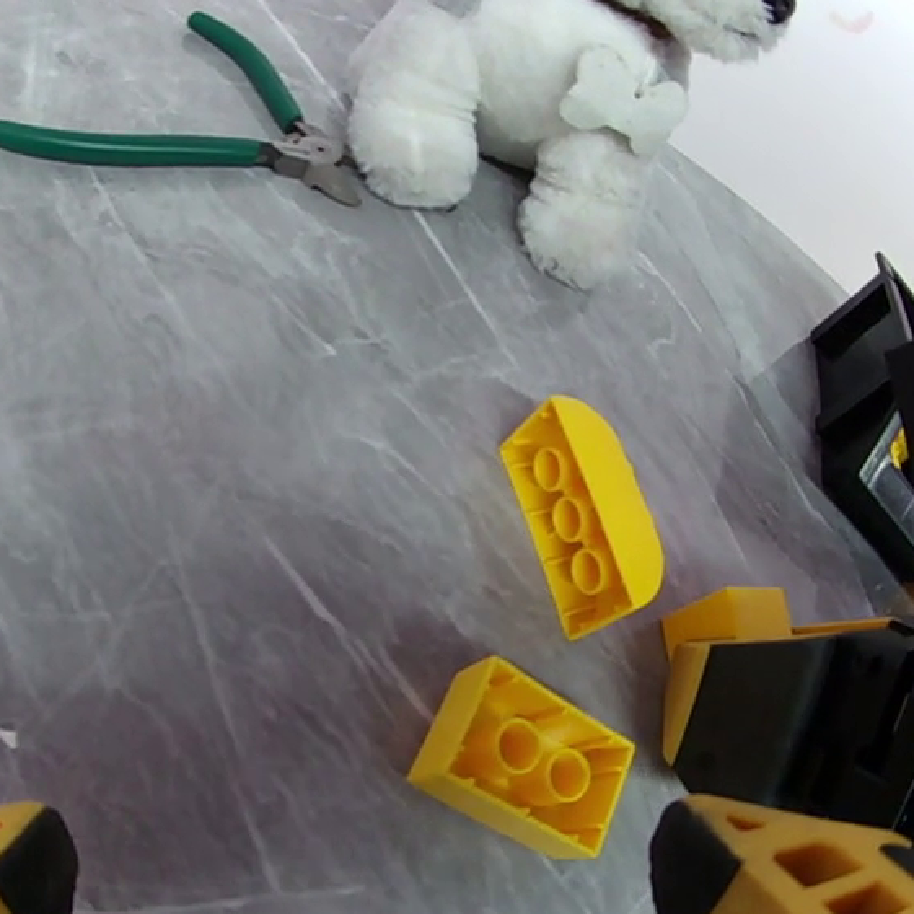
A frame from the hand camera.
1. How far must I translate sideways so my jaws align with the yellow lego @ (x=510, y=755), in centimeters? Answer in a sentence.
Lining my fingers up with the yellow lego @ (x=510, y=755) takes a sideways move of 3.2 centimeters right.
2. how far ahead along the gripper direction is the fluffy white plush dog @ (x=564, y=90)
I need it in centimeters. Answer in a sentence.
The gripper's remaining advance to be level with the fluffy white plush dog @ (x=564, y=90) is 18.6 centimeters.
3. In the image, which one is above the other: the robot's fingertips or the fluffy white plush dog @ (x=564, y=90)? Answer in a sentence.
The fluffy white plush dog @ (x=564, y=90) appears above the robot's fingertips in the image.
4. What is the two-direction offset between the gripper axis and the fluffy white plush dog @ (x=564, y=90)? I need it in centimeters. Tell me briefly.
Move 6.9 centimeters right and 12.5 centimeters up.
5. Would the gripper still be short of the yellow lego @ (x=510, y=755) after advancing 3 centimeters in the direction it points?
yes
